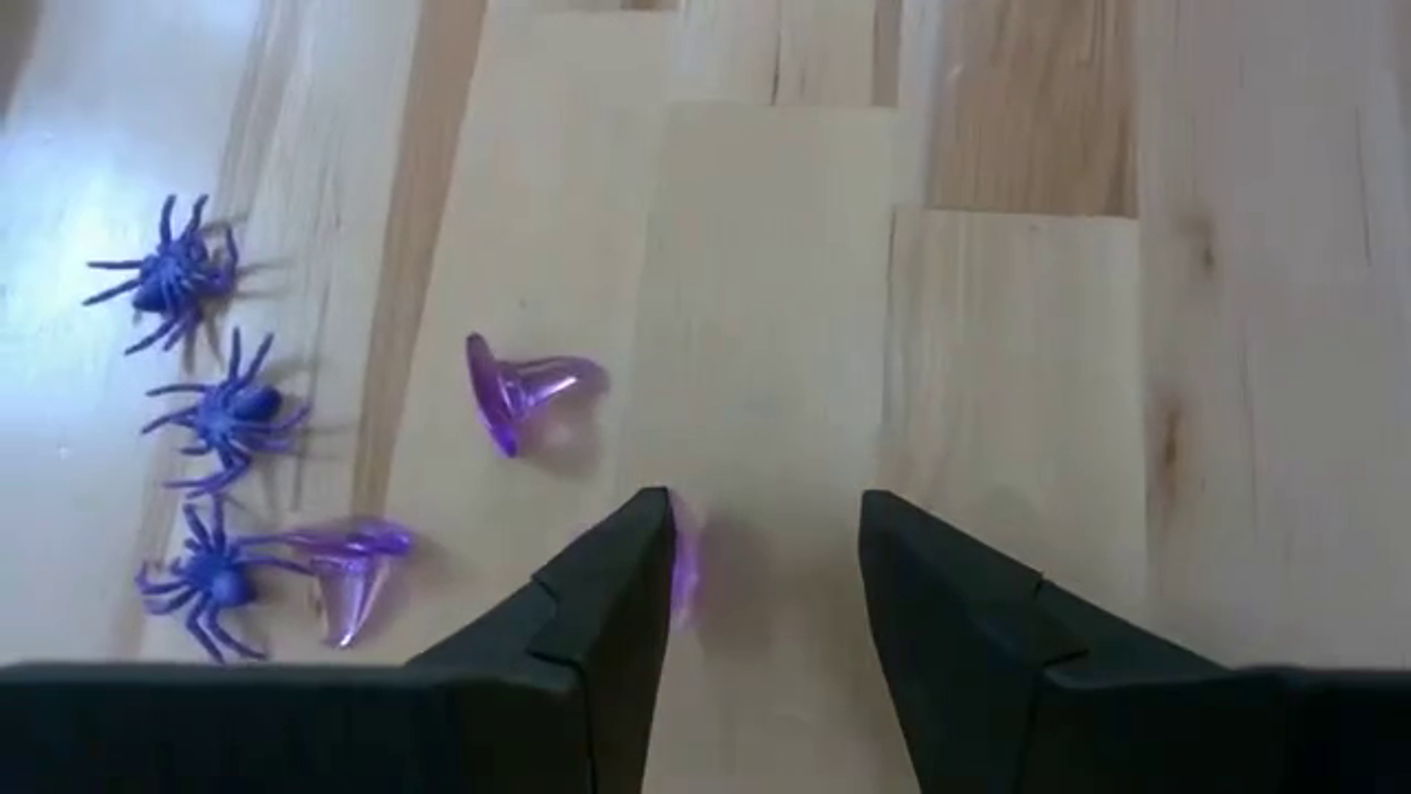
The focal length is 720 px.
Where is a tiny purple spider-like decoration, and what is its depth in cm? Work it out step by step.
Location: (208, 585)
Edges: (190, 630), (255, 536)
Size in pixels = sqrt((255 - 190)^2 + (630 - 536)^2) = 114 px
True size ≈ 2.0 cm
Distance from the camera = focal length * true size / size in pixels = 720 * 2.0 / 114 = 12.6 cm
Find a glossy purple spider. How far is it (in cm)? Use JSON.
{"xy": [184, 276], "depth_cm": 14.9}
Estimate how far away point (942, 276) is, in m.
0.130
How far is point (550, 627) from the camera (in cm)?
6.4
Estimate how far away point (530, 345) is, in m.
0.137
